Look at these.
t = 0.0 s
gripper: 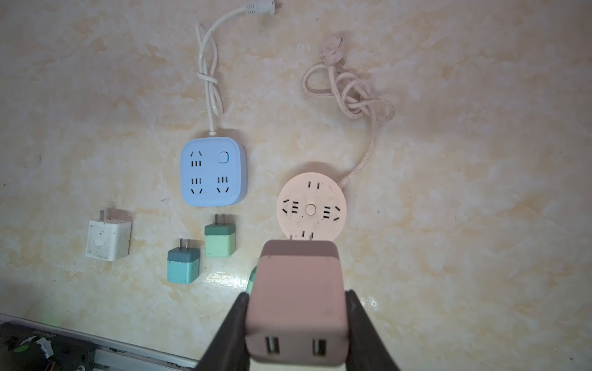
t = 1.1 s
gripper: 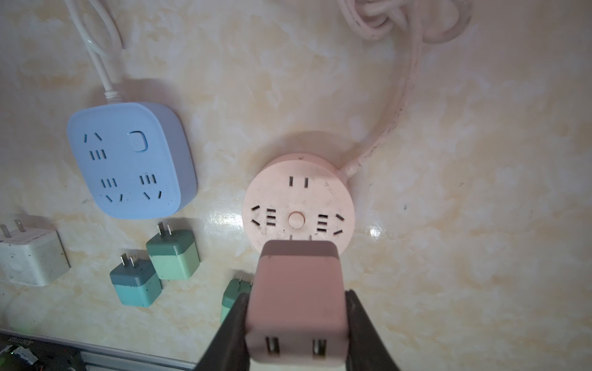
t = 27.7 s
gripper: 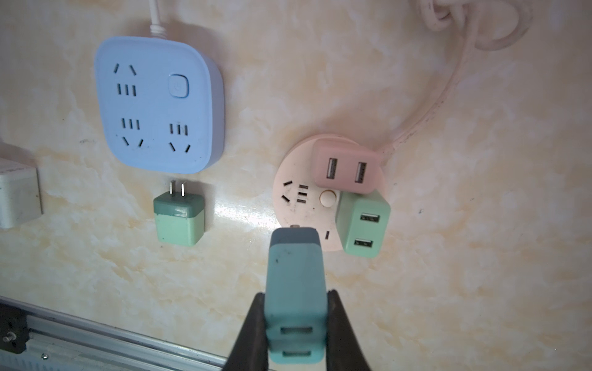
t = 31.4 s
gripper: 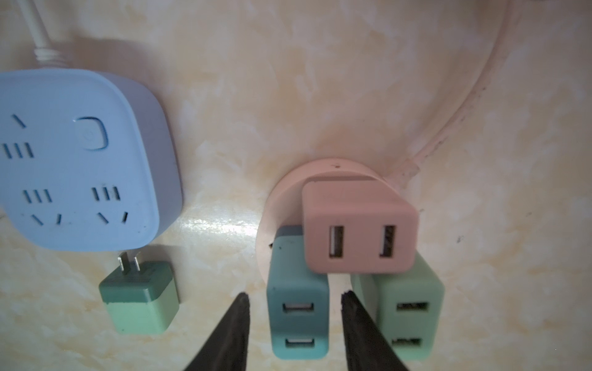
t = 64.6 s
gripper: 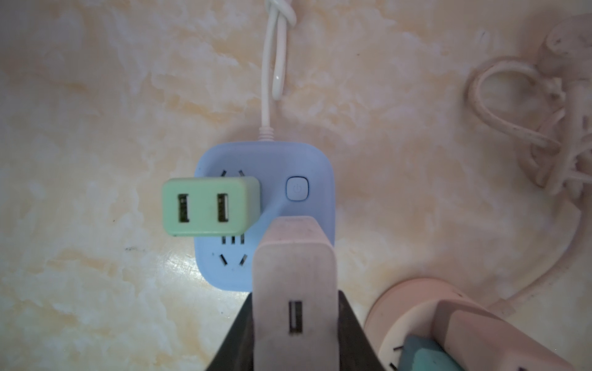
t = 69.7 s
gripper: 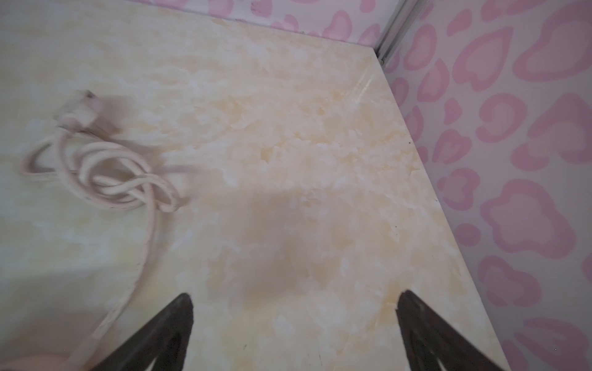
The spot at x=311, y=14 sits 15.1 in from the camera.
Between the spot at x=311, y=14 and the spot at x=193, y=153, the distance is 13.4 in.
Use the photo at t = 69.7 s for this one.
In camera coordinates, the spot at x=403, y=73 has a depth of 16.5 in.
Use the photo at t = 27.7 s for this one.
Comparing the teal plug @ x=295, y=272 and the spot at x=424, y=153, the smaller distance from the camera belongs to the teal plug @ x=295, y=272.
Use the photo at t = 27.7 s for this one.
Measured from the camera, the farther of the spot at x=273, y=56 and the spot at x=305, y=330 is the spot at x=273, y=56.
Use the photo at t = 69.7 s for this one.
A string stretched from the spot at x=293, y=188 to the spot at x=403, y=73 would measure 14.0 in.
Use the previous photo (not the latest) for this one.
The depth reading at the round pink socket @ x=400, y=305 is 6.1 in.
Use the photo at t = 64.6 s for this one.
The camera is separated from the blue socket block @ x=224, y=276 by 5.6 in.
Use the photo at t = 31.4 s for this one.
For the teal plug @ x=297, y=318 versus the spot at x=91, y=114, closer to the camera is the teal plug @ x=297, y=318.
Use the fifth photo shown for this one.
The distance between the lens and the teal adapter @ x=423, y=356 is 5.1 in.
